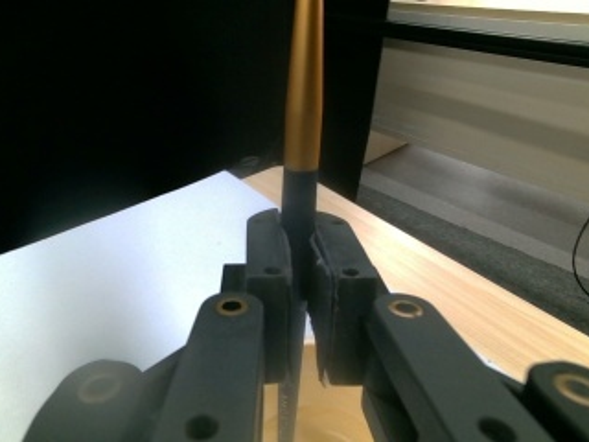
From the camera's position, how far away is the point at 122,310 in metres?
0.349

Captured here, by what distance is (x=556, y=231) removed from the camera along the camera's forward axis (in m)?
1.541

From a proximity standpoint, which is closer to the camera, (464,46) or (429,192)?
(464,46)

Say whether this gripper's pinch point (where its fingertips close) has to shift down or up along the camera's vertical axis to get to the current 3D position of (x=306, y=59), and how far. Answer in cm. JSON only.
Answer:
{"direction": "up", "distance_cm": 4.1}

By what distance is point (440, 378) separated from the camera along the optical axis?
5.4 centimetres

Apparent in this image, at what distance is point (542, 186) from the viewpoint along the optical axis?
1.328 metres

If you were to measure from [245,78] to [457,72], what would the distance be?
31.91 inches

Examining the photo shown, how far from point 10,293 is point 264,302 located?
0.399 m

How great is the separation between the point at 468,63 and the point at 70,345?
4.602ft

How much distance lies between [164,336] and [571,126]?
1.303 meters

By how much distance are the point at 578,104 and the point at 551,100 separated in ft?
0.223

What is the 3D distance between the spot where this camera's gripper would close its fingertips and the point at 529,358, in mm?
310

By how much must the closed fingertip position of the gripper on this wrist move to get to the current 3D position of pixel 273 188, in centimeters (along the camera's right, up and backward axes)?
(-2.9, 5.3, -44.4)

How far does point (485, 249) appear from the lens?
1478mm

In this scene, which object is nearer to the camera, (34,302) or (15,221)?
(34,302)

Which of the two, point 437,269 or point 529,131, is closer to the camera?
point 437,269

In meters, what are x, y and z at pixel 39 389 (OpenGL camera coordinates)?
(-0.193, -0.127, -0.283)

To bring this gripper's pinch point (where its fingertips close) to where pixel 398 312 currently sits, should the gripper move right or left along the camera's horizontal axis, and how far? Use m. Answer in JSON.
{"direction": "right", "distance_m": 0.019}

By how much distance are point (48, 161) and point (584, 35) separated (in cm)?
106.5

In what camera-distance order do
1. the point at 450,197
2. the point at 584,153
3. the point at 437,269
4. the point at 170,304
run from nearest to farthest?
the point at 170,304
the point at 437,269
the point at 584,153
the point at 450,197

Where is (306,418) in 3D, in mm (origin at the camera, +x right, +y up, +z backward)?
(7, -121, -245)

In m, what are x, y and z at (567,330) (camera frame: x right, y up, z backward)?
(0.231, -0.093, -0.359)

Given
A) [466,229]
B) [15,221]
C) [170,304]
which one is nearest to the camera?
[170,304]

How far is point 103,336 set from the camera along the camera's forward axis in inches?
12.78

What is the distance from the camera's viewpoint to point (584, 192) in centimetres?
124.9

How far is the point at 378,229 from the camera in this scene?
0.481 meters

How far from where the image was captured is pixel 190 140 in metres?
0.888
